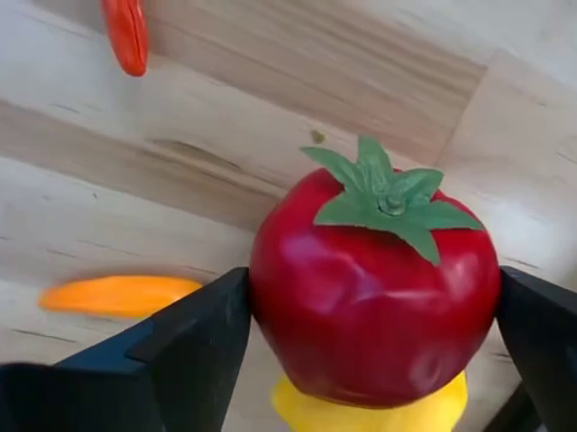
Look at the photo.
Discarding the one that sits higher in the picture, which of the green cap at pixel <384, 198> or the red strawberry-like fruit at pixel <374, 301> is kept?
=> the red strawberry-like fruit
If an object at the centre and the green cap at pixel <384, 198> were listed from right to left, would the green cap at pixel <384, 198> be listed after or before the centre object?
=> before
